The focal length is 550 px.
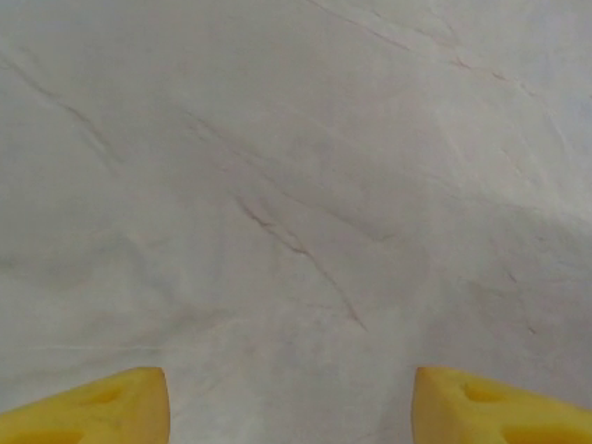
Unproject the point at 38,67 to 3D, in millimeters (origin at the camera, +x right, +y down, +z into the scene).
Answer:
(-60, -36, 124)

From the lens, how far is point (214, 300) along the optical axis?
13.9cm

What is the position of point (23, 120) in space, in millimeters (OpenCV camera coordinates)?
(-63, -23, 123)

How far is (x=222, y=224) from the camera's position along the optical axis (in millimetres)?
140

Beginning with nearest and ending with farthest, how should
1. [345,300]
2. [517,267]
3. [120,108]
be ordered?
[120,108], [345,300], [517,267]

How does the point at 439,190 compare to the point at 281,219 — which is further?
the point at 439,190

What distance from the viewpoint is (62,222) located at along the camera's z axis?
0.412 ft

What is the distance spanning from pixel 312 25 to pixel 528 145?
0.084 metres

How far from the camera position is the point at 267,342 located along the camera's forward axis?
0.144 m

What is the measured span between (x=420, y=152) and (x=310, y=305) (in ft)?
0.186

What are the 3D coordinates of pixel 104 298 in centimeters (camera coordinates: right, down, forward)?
(-4.5, 1.8, 12.9)

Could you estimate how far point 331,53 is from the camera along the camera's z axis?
0.154 meters

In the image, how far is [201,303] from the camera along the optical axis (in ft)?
0.452

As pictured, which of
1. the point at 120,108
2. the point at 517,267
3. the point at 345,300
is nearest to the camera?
the point at 120,108

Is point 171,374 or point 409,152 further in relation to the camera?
point 409,152

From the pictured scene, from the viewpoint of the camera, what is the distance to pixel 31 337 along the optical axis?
123 millimetres

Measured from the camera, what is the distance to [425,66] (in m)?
0.167

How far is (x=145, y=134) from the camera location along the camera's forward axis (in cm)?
13.4

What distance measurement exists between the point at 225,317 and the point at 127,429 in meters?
0.067

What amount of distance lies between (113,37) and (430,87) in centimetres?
9.3

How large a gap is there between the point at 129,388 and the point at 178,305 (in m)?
0.054

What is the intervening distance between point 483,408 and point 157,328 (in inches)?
3.24

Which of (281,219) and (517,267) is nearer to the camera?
(281,219)
